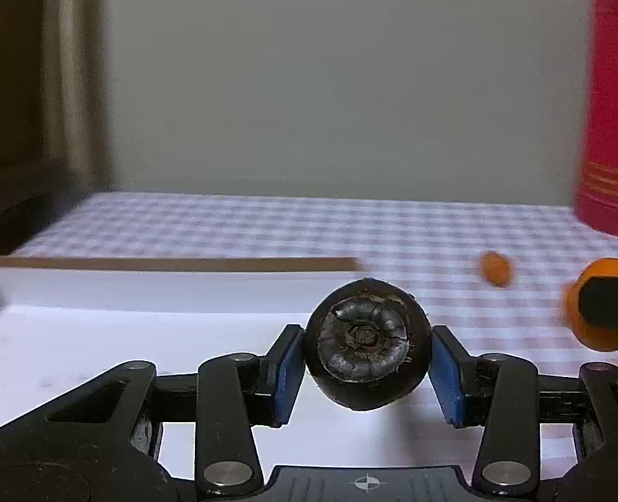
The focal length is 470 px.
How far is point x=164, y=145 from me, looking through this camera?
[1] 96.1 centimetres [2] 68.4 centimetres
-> 2
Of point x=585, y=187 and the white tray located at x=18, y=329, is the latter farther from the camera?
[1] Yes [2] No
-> 2
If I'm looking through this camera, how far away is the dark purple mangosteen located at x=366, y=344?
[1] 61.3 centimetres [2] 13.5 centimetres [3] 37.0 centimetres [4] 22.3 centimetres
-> 2
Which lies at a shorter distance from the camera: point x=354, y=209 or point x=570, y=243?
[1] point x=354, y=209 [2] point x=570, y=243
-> 2
